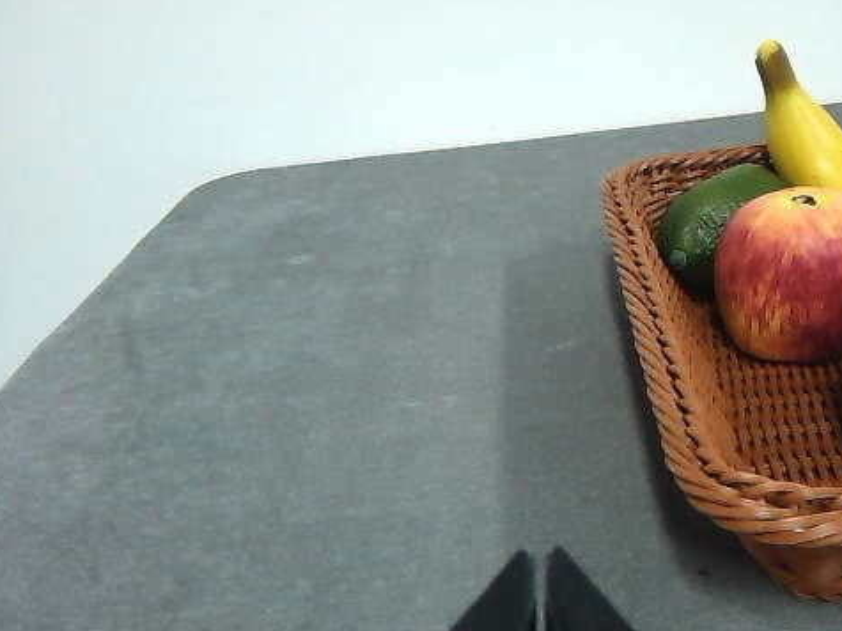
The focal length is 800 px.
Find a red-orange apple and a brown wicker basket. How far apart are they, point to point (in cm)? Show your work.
Red-orange apple: pixel (802, 250), depth ≈ 31.4 cm
Brown wicker basket: pixel (759, 436), depth ≈ 31.3 cm
Difference in the image plane ≈ 7.4 cm
Depth difference = 31.4 - 31.3 = 0.1 cm
Straight-line distance = √(difference in the image plane² + depth difference²) = √(7.4² + 0.1²) = 7.4 cm
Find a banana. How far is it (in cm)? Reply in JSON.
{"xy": [809, 148], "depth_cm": 39.3}
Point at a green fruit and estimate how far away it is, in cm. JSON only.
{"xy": [695, 218], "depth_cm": 38.1}
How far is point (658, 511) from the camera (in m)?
0.300
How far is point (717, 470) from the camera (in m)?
0.221
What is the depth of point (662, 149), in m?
0.654
